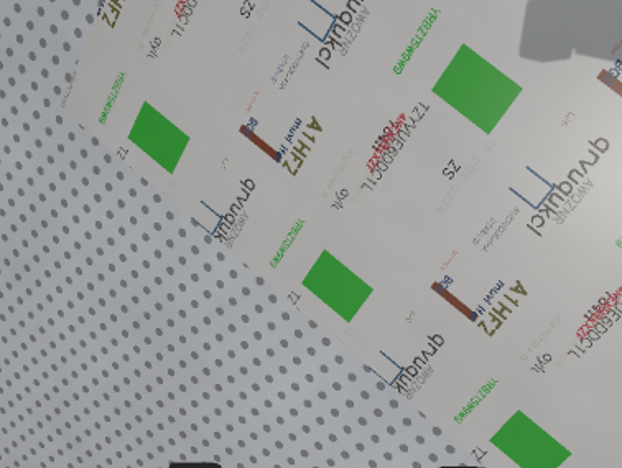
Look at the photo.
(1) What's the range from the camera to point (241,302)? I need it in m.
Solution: 0.380
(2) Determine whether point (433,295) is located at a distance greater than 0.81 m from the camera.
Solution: nope
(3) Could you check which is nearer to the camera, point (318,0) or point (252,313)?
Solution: point (318,0)
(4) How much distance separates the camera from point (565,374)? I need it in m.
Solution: 0.320
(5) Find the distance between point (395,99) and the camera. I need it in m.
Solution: 0.318
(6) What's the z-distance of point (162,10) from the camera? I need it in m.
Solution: 0.352
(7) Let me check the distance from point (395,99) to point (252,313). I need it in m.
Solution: 0.119
